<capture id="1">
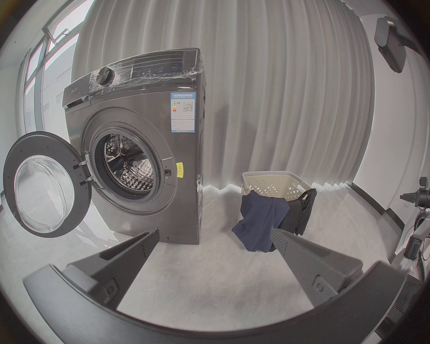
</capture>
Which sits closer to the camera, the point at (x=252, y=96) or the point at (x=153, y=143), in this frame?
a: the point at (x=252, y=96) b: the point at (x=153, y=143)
b
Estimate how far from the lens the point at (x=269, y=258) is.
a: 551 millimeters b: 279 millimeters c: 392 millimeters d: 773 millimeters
a
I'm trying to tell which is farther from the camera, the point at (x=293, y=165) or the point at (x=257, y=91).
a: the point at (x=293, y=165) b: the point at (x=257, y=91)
a
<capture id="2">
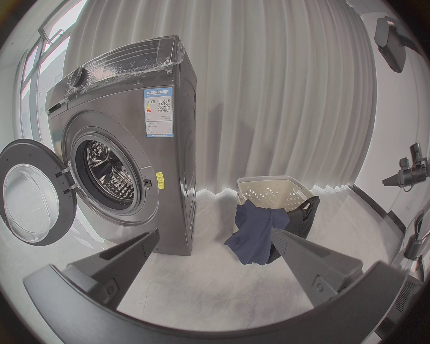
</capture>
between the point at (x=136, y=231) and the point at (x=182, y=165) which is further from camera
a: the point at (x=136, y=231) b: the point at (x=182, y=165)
a
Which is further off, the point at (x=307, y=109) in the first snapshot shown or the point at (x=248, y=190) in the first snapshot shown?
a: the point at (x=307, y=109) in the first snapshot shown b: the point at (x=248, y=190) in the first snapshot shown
a
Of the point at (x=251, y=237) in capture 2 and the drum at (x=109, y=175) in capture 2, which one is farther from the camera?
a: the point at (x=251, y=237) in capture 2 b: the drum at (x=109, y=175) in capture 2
b
